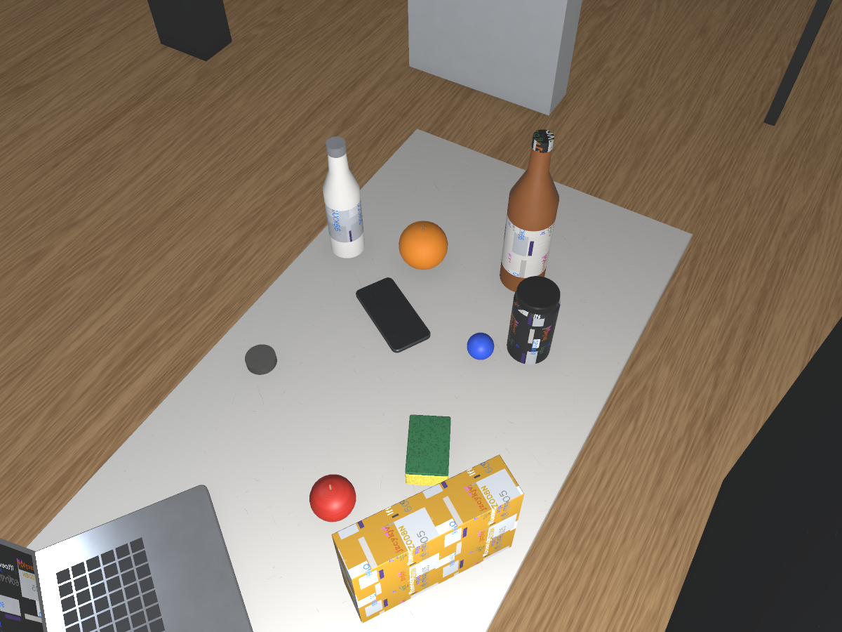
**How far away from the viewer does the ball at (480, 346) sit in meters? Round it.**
About 1.2 m.

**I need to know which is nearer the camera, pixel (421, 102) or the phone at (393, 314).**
The phone at (393, 314).

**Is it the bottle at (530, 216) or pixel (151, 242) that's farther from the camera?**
Pixel (151, 242).

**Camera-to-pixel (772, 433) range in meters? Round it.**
About 1.5 m.

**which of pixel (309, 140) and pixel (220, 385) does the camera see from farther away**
Pixel (309, 140).

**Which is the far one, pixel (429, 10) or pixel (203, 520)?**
Pixel (429, 10).

